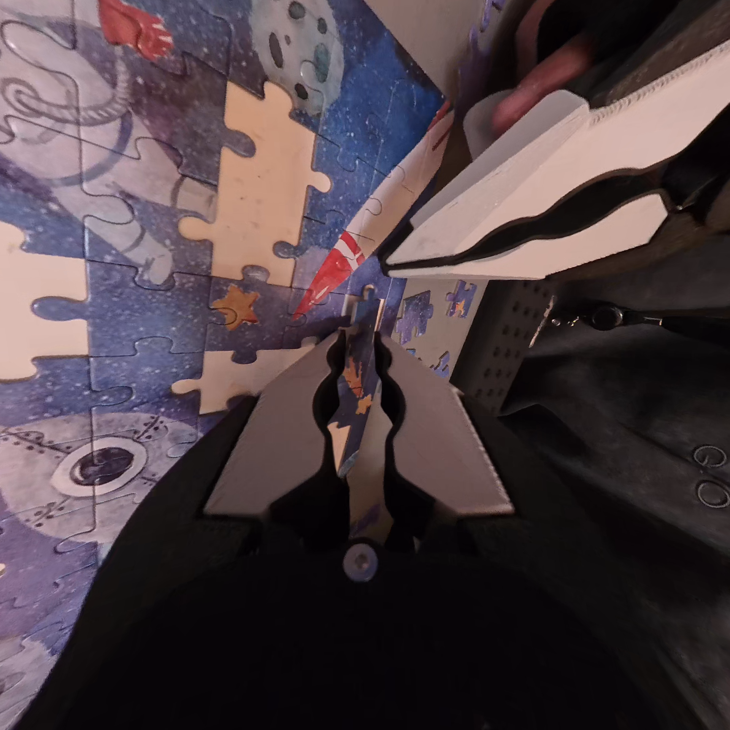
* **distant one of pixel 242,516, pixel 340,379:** pixel 340,379
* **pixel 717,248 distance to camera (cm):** 27.9
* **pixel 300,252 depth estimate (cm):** 12.3
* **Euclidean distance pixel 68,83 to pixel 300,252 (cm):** 7.0
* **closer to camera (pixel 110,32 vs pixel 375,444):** pixel 110,32
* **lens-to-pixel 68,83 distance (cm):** 6.7
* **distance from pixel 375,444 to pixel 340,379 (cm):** 8.3
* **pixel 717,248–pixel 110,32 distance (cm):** 43.3
